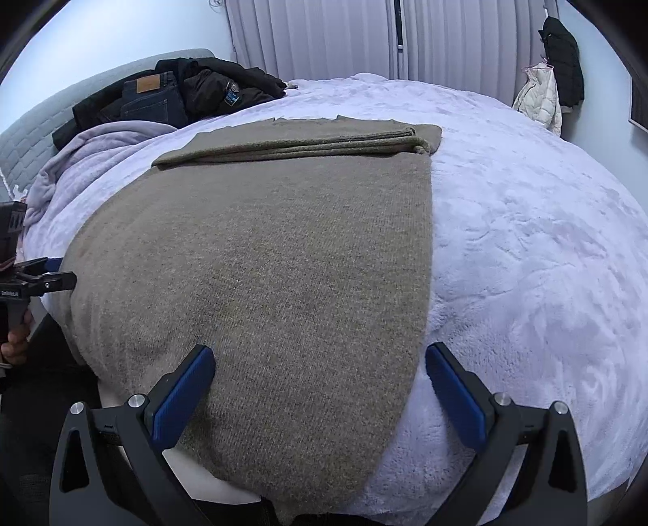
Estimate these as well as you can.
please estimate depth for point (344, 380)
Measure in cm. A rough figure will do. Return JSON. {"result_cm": 9}
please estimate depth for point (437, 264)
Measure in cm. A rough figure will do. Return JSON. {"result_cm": 11}
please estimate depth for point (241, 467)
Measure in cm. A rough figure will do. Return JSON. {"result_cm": 7}
